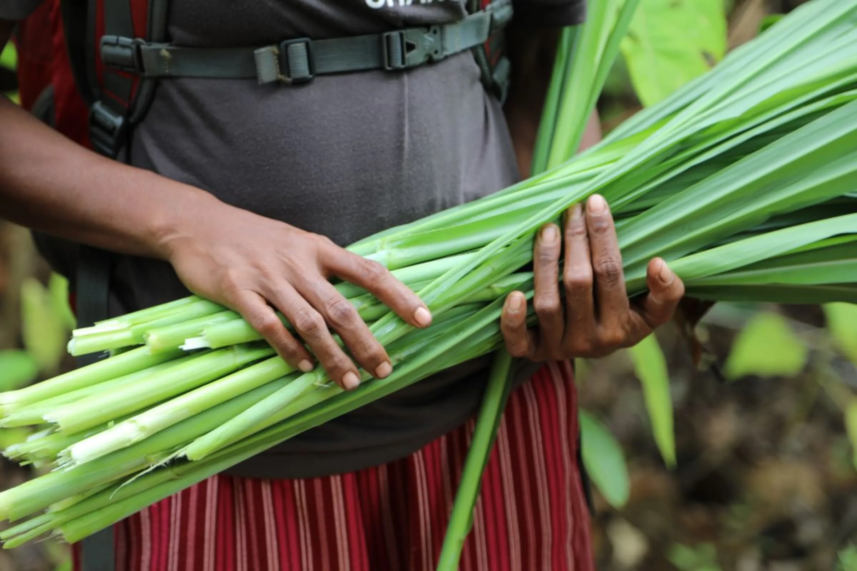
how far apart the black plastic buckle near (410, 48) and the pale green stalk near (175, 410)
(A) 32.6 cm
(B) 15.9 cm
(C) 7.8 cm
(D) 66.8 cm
A
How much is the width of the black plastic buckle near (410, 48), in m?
0.029 m
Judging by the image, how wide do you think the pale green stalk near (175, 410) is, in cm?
1.5 cm
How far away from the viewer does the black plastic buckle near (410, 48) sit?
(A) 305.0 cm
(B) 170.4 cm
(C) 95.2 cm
C
